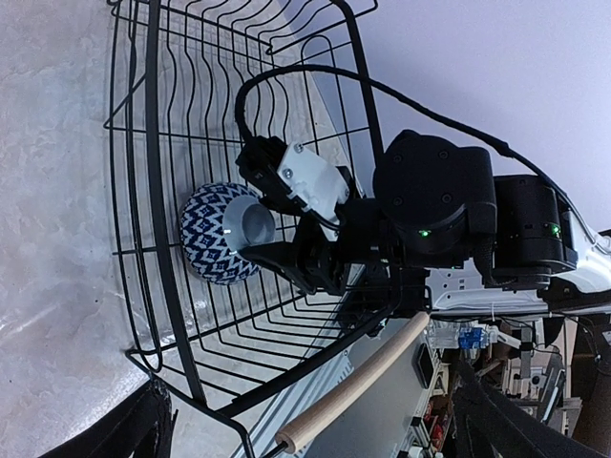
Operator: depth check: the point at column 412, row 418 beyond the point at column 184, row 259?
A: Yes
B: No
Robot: A
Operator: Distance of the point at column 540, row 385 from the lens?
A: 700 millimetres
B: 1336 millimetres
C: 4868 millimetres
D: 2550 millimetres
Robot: A
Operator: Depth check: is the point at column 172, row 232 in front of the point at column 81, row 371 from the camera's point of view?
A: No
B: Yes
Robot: A
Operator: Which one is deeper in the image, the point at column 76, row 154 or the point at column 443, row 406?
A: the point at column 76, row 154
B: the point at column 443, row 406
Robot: B
